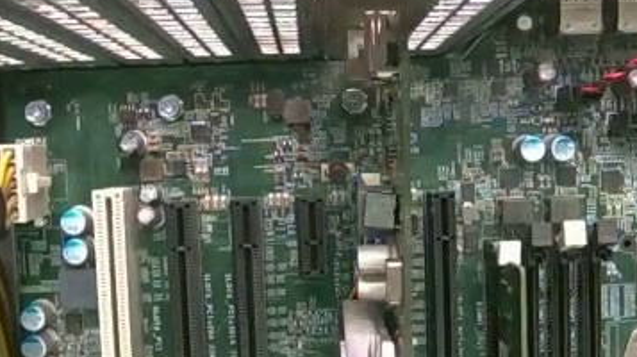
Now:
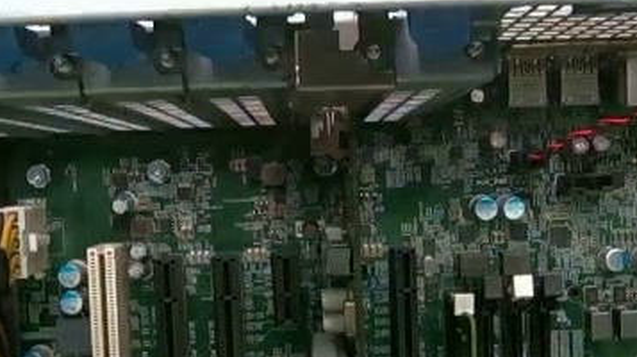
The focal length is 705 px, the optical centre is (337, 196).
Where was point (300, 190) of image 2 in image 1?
[327, 129]
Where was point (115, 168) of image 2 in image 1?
[122, 105]
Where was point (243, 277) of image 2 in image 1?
[264, 224]
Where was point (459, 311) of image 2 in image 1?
[504, 260]
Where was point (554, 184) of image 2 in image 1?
[605, 124]
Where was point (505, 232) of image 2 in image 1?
[552, 177]
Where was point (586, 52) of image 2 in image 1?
out of view
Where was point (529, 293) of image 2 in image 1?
[580, 241]
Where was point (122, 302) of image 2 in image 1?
[131, 251]
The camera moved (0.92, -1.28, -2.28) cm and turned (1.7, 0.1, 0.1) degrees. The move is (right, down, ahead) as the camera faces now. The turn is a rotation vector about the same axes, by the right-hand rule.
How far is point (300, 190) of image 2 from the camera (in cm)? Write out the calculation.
Match in image 1: (327, 129)
Lens distortion: small
With the camera's turn undone = (327, 129) rotated by (-1.7, -0.1, -0.1) degrees = (326, 150)
Shift in y = 150 − 190 = -40 px
Pixels from centre = 150 − 196 = -46 px
Depth = (focal length × move down − pixels from centre × move ahead) ÷ shift = (705 × (-1.28) − (-46) × (-2.28)) ÷ (-40) = (-902.4 − 104.88) ÷ (-40) = -1007.28 ÷ (-40) = 25.2 cm
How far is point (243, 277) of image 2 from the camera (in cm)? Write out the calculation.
Match in image 1: (264, 224)
Lens distortion: small
With the camera's turn undone = (264, 224) rotated by (-1.7, -0.1, -0.1) degrees = (263, 245)
Shift in y = 245 − 277 = -32 px
Pixels from centre = 245 − 196 = 49 px
Depth = (focal length × move down − pixels from centre × move ahead) ÷ shift = (705 × (-1.28) − 49 × (-2.28)) ÷ (-32) = (-902.4 − (-111.72)) ÷ (-32) = -790.68 ÷ (-32) = 24.7 cm
